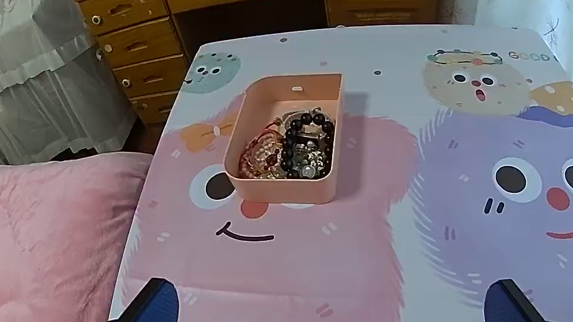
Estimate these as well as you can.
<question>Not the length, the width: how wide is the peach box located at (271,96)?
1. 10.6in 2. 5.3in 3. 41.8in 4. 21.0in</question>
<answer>2</answer>
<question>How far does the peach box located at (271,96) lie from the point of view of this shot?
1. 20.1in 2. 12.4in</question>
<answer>1</answer>
